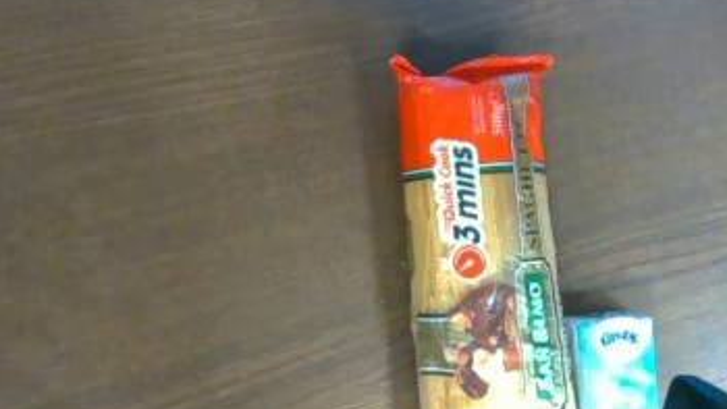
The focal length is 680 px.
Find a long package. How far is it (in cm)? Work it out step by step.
Position in the image: (489, 326)
Opposite edges: (412, 311), (557, 298)
Apparent size = √((557 - 412)² + (311 - 298)²) = 146 px
True size ≈ 7.8 cm
Depth = focal length × true size / apparent size = 680 × 7.8 / 146 = 36.3 cm
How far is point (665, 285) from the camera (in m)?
0.416
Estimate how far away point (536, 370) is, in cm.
35.2
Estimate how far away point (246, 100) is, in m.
0.384
